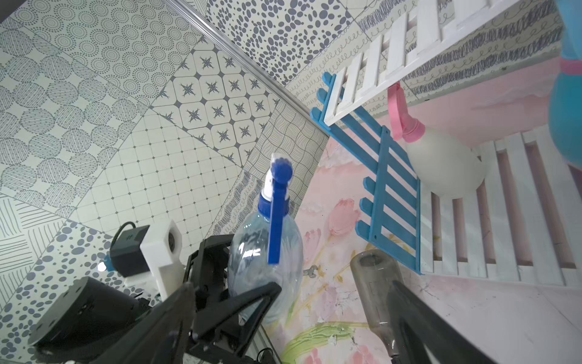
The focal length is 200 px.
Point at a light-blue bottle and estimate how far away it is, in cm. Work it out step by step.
Pixel: (259, 267)
Endpoints: (234, 236), (301, 239)
Apparent size = √((301 − 234)² + (239 − 236)²) = 67 px
True size ≈ 7.0 cm
Depth = focal length × true size / apparent size = 200 × 7.0 / 67 = 20.9 cm
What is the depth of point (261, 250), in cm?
19.4
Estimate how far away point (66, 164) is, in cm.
54.2
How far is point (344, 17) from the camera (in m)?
0.479
